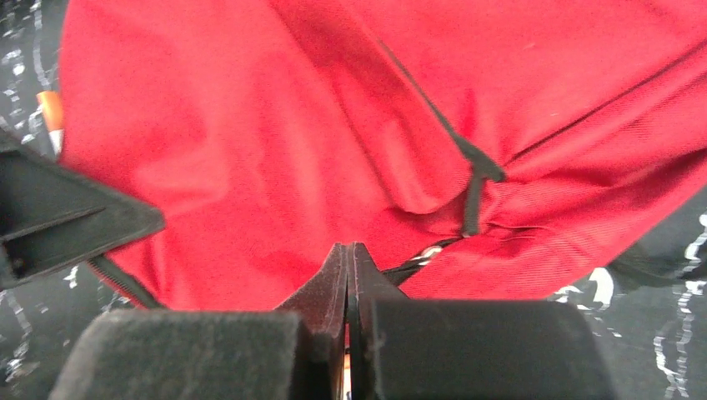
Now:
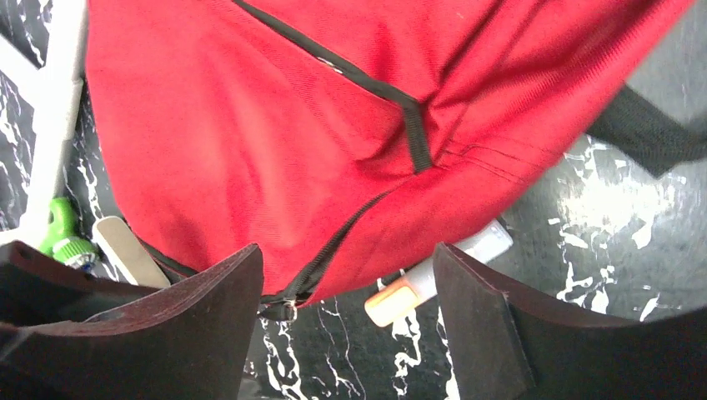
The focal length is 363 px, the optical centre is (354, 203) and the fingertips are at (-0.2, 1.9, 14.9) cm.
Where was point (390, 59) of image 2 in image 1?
[471, 127]
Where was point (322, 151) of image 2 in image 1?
[357, 193]
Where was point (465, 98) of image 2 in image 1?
[525, 182]
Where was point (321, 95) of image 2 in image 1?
[391, 139]
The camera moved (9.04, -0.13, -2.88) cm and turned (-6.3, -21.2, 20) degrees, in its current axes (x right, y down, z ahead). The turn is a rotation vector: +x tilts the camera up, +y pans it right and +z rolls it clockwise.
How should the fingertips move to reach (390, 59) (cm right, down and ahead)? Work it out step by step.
Same point in image 1: (471, 127)
Lens distortion: small
With the camera's turn undone = (471, 127) rotated by (6.3, 21.2, -20) degrees = (601, -8)
Parallax in x = 601 - 390 = 211 px
Pixels from centre = 601 - 354 = 247 px
Depth = (focal length * move right - pixels from centre * move ahead) / parallax = (363 * 9.04 - 247 * (-2.88)) / 211 = (3281.52 - (-711.36)) / 211 = 3992.88 / 211 = 18.9 cm
Right of the camera = (x - centre x) * depth / focal length = (390 - 354) * 18.9 / 363 = 1.9 cm
Down from the camera = (y - centre y) * depth / focal length = (59 - 203) * 18.9 / 363 = -7.5 cm
From the fingertips = (right, down, depth) - fingertips = (1.9, -7.5, 18.9) - (-0.2, 1.9, 14.9) = (2.1, -9.4, 4.0) cm
Between the fingers? no
